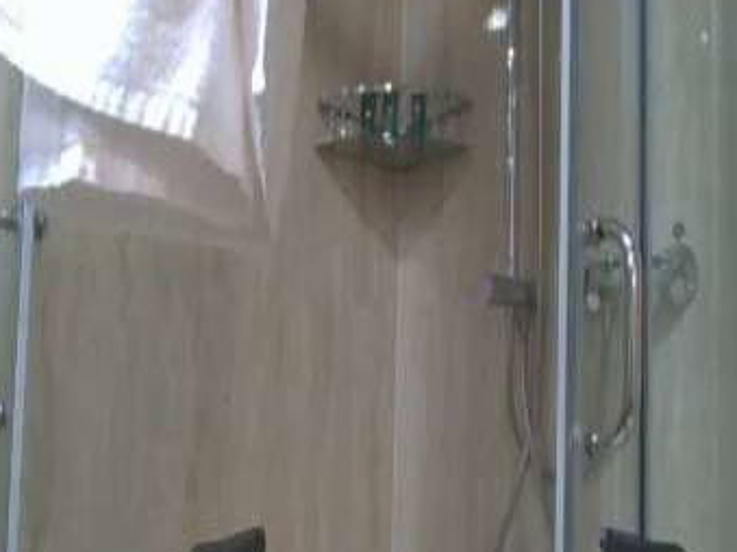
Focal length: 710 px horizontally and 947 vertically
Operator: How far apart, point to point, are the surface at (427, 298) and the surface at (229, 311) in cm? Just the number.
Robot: 39
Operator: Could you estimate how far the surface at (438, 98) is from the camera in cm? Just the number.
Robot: 137
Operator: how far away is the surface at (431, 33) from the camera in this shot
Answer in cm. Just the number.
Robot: 147
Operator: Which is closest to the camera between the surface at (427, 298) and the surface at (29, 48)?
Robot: surface at (29, 48)
